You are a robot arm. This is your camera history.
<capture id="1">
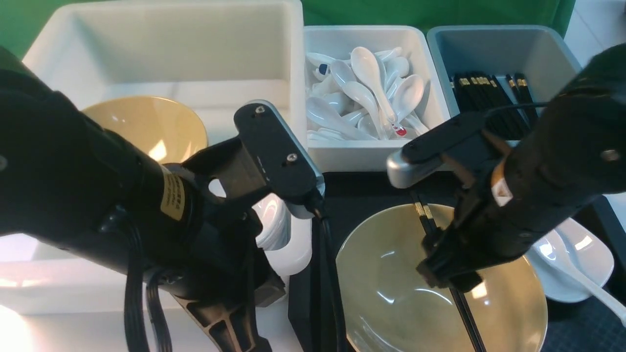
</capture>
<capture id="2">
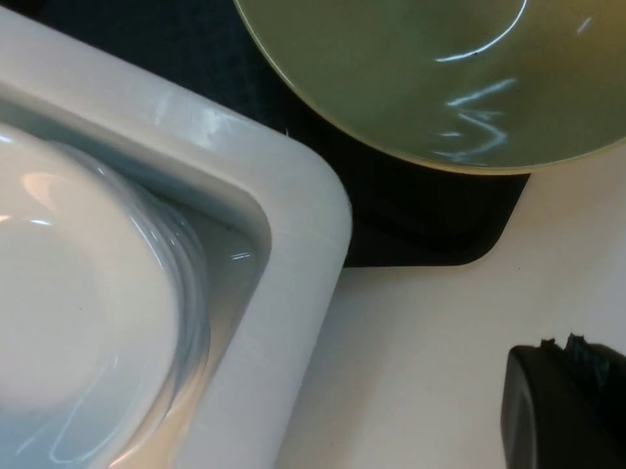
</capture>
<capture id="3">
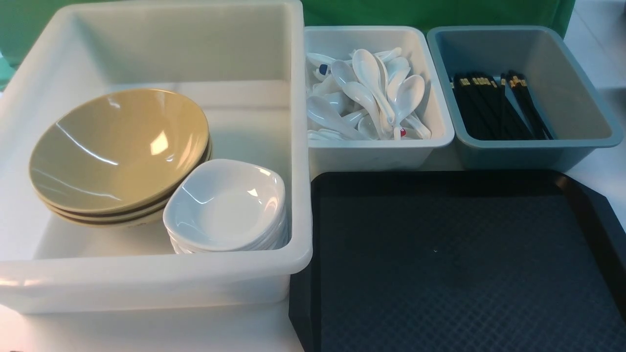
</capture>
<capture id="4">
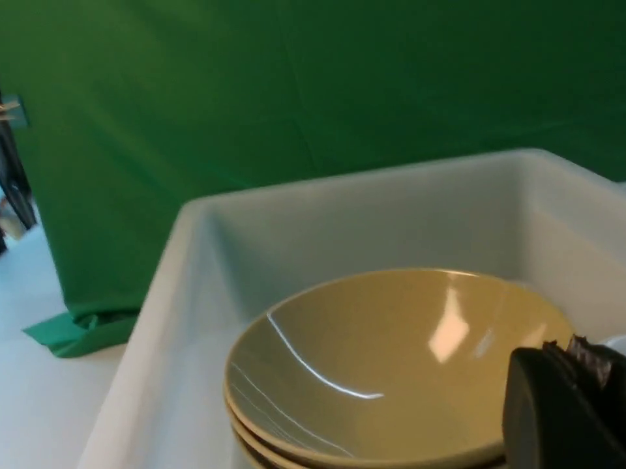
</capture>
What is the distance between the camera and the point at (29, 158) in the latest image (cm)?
69.2 cm
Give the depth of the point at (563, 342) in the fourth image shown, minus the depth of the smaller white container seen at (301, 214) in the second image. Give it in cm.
20.7 cm
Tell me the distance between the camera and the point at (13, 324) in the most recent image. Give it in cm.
79.3 cm
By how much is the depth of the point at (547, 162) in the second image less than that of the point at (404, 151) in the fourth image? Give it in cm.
46.8 cm
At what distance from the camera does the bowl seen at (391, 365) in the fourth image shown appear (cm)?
46.2 cm
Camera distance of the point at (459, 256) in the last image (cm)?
67.3 cm
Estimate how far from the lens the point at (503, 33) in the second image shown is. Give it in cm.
29.4 cm
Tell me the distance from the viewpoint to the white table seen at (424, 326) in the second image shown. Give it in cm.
30.4 cm
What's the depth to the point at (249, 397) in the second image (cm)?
15.5 cm
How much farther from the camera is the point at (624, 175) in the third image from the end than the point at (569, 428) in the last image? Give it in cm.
21.7 cm
